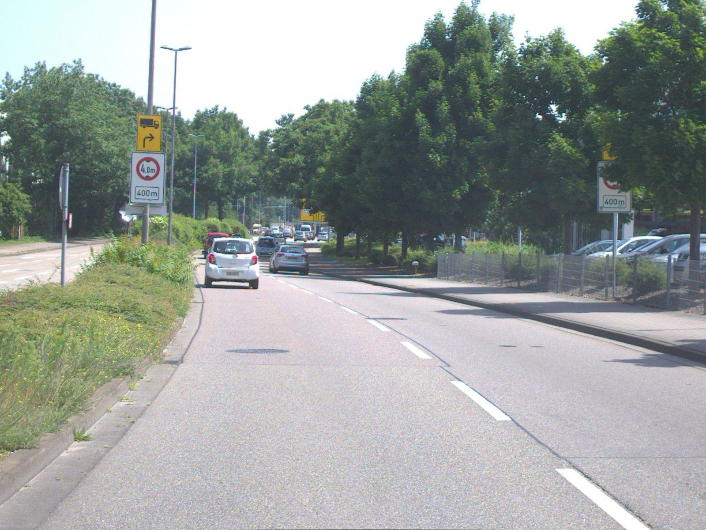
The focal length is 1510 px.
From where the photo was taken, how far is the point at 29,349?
46.1 ft

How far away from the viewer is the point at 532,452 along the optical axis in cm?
1116

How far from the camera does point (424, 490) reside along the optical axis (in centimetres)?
945

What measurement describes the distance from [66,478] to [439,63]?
56324mm

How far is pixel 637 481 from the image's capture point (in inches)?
388

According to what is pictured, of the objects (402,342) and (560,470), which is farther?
(402,342)

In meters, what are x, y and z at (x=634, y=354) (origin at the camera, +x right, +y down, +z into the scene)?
(3.87, 1.22, 20.75)

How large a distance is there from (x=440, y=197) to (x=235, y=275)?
66.2 feet

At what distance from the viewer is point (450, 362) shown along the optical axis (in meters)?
18.8

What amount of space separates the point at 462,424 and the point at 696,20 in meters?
21.0

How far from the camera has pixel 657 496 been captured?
926 cm

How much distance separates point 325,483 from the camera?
31.1 feet

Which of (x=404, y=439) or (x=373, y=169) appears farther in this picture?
(x=373, y=169)

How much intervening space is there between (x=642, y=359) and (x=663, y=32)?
1588 cm

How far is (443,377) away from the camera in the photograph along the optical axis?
55.3 feet

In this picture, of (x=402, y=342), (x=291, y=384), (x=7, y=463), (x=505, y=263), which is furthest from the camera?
(x=505, y=263)

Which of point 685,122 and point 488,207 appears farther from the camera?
point 488,207

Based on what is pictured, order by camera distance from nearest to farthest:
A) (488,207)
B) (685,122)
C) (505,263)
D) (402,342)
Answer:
(402,342) < (685,122) < (505,263) < (488,207)

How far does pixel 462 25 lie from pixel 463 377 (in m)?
50.1

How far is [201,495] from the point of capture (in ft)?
29.6

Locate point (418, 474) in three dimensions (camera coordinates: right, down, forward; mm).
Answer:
(437, 1387, 10107)

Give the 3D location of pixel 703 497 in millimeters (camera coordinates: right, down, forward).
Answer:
(2124, 1402, 9168)

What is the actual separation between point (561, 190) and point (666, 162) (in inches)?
465
